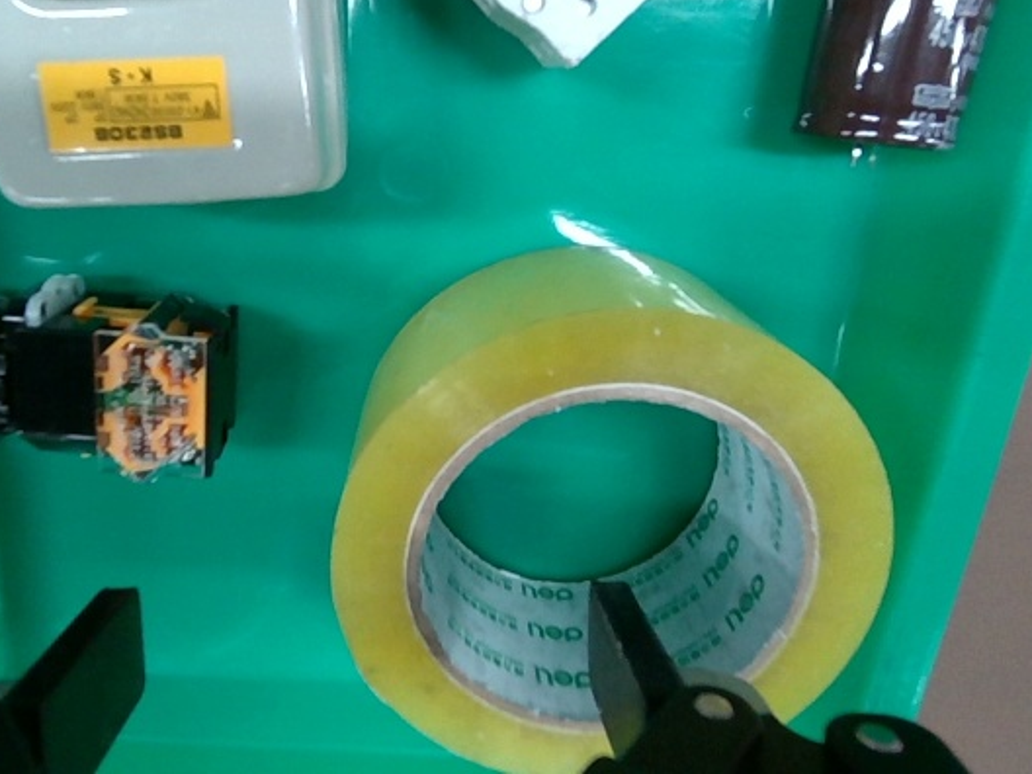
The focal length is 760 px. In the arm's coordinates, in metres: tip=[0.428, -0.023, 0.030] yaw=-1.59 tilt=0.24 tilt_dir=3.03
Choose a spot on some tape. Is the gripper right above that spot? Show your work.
Tape: pixel (765, 593)
Going straight down, the gripper lands at: (368, 599)
Gap right in the picture ≈ 0.085 m
Gap up in the picture ≈ 0.001 m
Picture right, in the arm's axes = (cos(yaw), sin(yaw)) = (cos(-1.59), sin(-1.59)) = (-0.019, -1.000)
Picture up, in the arm's axes = (-sin(yaw), cos(yaw)) = (1.000, -0.019)
Move = gap right * picture right + gap up * picture up = 0.085 * (-0.019, -1.000) + 0.001 * (1.000, -0.019) = (-0.001, -0.085) m
Target = tip + move = (0.428, -0.023) + (-0.001, -0.085) = (0.427, -0.108) m
Distance to move = sqrt((-0.001)^2 + (-0.085)^2) = 0.085 m
Lined up (within 0.02 m)? 0.085 >= 0.02, so no
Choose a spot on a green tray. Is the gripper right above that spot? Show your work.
Green tray: pixel (886, 264)
Going straight down, the gripper lands at: (368, 599)
Gap right in the picture ≈ 0.119 m
Gap up in the picture ≈ 0.064 m
Picture right, in the arm's axes = (cos(yaw), sin(yaw)) = (cos(-1.59), sin(-1.59)) = (-0.019, -1.000)
Picture up, in the arm's axes = (-sin(yaw), cos(yaw)) = (1.000, -0.019)
Move = gap right * picture right + gap up * picture up = 0.119 * (-0.019, -1.000) + 0.064 * (1.000, -0.019) = (0.062, -0.120) m
Target = tip + move = (0.428, -0.023) + (0.062, -0.120) = (0.490, -0.143) m
Distance to move = sqrt(0.062^2 + (-0.120)^2) = 0.135 m
Lined up (within 0.02 m)? 0.135 >= 0.02, so no
